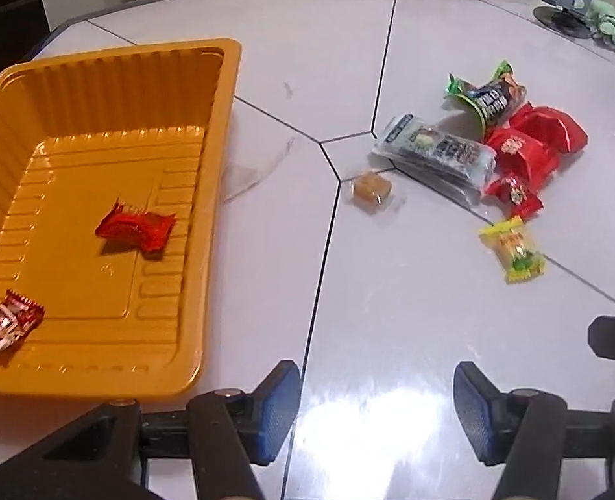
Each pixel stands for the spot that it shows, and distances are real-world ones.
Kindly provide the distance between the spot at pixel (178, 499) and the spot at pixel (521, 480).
20.8 cm
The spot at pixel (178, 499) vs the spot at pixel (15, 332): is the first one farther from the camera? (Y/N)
N
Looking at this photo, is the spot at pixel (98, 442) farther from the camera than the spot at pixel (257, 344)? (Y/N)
N
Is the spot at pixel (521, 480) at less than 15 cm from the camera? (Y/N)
Y
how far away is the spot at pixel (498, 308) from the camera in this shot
28.5 cm
